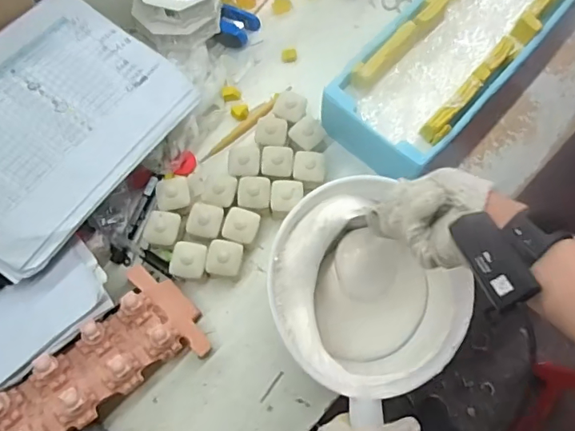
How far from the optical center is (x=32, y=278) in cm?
56.9

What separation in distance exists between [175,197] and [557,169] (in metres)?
1.261

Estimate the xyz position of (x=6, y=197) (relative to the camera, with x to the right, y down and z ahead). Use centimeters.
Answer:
(-30.1, -2.2, 55.1)

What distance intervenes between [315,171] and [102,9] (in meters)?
0.359

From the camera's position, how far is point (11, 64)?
591 millimetres

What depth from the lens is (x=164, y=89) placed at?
0.629m

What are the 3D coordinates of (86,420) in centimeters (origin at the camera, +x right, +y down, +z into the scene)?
(-20.5, 20.8, 54.3)

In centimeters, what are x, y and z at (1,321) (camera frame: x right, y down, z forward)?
(-30.7, 11.2, 56.6)

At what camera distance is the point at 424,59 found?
2.118 ft

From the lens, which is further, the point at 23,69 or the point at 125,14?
the point at 125,14

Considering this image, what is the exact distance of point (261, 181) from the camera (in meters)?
0.633

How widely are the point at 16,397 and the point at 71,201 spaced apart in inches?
8.09

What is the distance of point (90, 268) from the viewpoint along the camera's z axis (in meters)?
0.581

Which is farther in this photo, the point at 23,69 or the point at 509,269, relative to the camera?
the point at 23,69

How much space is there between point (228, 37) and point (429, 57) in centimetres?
29.1

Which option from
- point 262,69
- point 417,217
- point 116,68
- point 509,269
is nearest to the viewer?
point 509,269

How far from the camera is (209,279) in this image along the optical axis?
25.02 inches

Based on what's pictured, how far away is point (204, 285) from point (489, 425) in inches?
40.54

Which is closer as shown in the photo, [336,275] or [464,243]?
[464,243]

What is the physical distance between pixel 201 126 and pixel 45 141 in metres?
0.201

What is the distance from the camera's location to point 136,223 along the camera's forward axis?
25.49 inches

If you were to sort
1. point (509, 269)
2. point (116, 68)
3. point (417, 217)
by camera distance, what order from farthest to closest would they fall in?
1. point (116, 68)
2. point (417, 217)
3. point (509, 269)

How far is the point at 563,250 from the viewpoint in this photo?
14.11 inches
